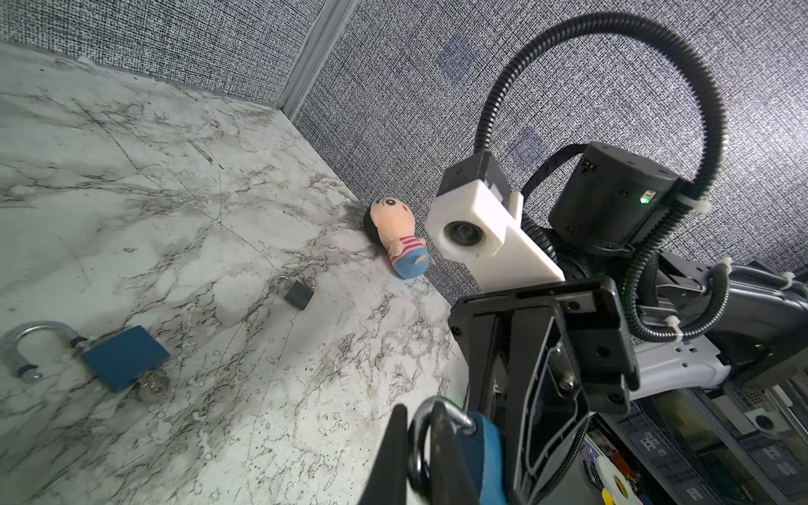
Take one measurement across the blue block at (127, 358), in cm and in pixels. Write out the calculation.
True size ~ 3.5 cm
Edges: (112, 337), (139, 375)
Apparent size = sqrt((139 - 112)**2 + (375 - 337)**2) = 47 px
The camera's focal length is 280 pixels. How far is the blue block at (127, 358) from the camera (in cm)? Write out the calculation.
Depth = focal length * true size / apparent size = 280 * 3.5 / 47 = 20.9 cm
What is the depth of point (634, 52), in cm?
51.6
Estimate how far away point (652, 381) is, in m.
0.355
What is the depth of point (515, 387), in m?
0.133
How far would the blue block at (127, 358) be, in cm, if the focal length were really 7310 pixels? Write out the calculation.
Depth = focal length * true size / apparent size = 7310 * 3.5 / 47 = 544.4 cm
